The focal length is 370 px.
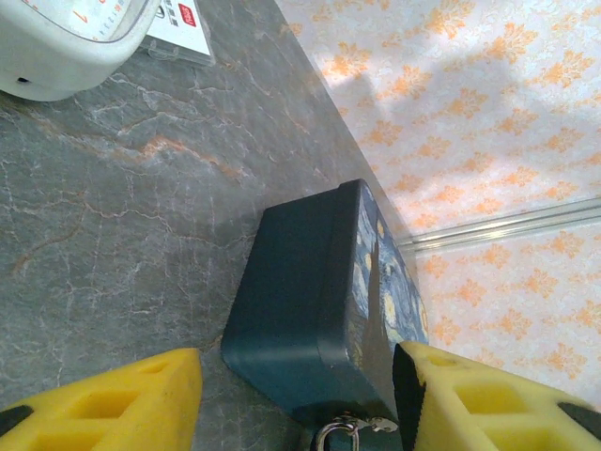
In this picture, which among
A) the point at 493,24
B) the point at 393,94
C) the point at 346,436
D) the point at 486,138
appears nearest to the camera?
the point at 346,436

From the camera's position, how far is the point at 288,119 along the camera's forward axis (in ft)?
1.149

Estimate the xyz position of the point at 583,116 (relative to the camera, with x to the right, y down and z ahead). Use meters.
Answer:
(0.428, -0.163, 0.544)

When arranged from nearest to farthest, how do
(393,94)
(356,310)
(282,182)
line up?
(356,310) < (282,182) < (393,94)

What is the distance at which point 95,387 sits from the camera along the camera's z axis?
71 mm

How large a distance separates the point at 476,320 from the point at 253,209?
2.098ft

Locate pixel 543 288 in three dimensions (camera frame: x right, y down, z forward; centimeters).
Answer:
(47.0, 11.9, 69.5)

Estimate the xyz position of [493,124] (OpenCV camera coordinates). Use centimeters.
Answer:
(30.4, -15.7, 56.4)

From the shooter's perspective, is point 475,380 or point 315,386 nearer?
point 475,380

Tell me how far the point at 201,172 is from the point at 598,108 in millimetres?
600

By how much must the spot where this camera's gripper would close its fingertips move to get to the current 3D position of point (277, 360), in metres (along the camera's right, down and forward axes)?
(-0.010, 0.032, 0.089)

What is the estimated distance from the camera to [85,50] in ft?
0.361

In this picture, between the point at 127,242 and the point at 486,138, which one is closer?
the point at 127,242

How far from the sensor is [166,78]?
0.208m

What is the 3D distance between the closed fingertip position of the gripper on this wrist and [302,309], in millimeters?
93

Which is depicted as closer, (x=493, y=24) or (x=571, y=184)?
(x=493, y=24)

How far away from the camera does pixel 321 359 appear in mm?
170

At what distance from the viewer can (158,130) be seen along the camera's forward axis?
0.636ft

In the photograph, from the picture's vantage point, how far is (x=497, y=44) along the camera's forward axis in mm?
455

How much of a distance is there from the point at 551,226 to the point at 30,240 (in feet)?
2.794

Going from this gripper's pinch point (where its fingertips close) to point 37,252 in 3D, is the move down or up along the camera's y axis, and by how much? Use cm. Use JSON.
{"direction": "up", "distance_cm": 2.6}

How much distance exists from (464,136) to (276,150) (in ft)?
1.323

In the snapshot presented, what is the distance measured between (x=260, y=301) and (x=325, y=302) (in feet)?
0.139

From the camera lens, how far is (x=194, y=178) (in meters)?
0.211

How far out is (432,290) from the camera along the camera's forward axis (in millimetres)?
800

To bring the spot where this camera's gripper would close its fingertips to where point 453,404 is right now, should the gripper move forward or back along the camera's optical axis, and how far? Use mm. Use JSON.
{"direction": "back", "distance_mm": 31}

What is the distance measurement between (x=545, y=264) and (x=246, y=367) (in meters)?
0.730
